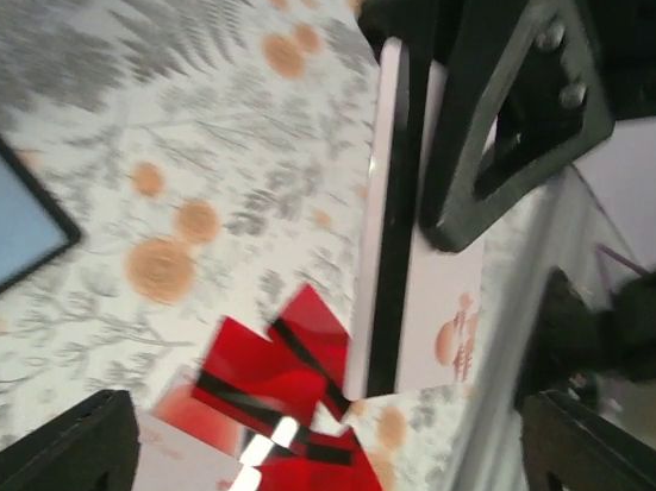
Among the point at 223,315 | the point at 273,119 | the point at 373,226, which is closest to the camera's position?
the point at 373,226

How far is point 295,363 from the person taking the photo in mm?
340

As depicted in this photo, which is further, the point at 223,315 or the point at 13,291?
the point at 223,315

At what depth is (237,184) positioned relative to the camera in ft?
1.152

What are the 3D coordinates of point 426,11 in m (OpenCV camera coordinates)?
(0.028, -0.066, 0.143)

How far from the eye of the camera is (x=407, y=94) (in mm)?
117

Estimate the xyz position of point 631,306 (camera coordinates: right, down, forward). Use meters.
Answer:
(0.266, 0.053, 0.453)

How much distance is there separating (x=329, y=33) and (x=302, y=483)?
1.215 ft

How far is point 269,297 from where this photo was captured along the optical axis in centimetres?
34.3

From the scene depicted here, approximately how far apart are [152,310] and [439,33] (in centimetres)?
21.9

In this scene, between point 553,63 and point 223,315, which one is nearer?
point 553,63

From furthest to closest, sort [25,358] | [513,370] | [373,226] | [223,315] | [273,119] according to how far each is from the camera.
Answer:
[513,370] > [273,119] > [223,315] > [25,358] > [373,226]

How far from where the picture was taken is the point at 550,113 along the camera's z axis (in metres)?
0.147

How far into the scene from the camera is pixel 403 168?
117 millimetres

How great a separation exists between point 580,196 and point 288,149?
1.666 feet

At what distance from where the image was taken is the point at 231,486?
0.286 metres

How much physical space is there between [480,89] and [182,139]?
252mm

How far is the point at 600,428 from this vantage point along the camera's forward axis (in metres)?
0.074

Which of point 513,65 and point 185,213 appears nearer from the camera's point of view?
point 513,65

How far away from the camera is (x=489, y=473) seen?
43.1 cm

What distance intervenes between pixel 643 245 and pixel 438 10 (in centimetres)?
76.8

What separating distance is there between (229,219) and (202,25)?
5.92 inches

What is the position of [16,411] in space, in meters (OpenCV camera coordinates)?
(-0.143, 0.076, 0.234)
